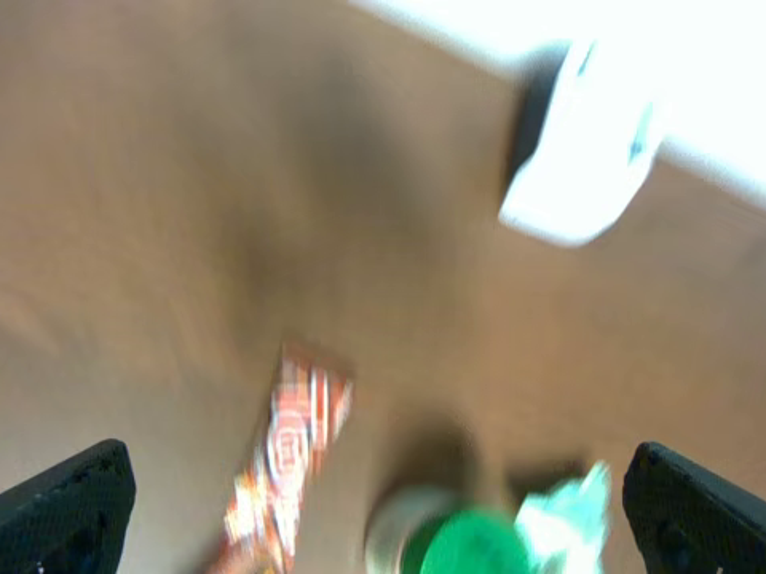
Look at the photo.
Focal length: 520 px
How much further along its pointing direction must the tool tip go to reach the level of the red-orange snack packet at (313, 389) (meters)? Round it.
0.21
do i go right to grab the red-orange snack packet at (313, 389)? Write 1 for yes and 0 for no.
0
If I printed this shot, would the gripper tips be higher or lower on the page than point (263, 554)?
higher
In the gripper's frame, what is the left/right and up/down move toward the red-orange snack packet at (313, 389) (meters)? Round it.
0.04 left / 0.14 down
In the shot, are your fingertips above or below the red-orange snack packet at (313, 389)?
below
